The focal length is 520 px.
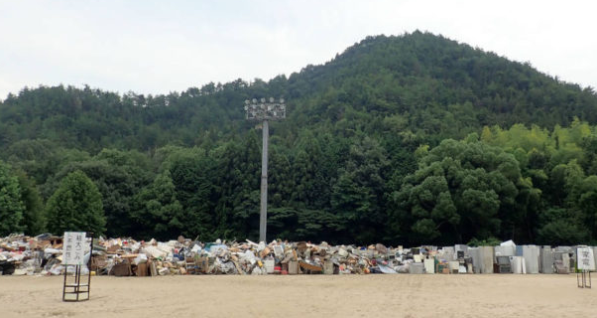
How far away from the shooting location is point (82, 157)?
198 feet

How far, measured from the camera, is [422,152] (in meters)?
50.1

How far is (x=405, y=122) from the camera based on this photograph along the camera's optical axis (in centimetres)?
6308

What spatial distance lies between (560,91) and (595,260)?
48.4 m

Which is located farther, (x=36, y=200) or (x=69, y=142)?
(x=69, y=142)

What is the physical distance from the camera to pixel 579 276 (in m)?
26.2

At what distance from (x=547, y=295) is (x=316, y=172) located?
111ft

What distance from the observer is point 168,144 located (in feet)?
237

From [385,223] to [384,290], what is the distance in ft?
93.4

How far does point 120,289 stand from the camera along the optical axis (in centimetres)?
1701

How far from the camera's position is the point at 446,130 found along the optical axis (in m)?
61.2

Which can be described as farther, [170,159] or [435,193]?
[170,159]

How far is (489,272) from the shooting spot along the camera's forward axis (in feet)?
93.0

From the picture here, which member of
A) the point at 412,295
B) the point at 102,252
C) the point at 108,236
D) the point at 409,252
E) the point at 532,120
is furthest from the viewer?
the point at 532,120

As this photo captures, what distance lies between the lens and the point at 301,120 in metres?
73.4

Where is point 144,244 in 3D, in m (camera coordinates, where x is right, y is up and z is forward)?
(-8.43, -4.69, 28.00)

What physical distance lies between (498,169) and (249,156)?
22255mm

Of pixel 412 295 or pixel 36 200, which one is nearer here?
pixel 412 295

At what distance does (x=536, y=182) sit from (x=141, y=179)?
125 ft

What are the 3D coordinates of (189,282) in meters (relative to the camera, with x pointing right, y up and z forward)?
(-4.25, -4.83, 20.08)

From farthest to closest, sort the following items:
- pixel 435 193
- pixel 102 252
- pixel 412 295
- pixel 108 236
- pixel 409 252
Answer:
pixel 108 236 → pixel 435 193 → pixel 409 252 → pixel 102 252 → pixel 412 295

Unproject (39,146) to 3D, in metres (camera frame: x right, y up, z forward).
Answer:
(-34.05, 1.63, 67.09)

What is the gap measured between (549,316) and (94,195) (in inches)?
1564
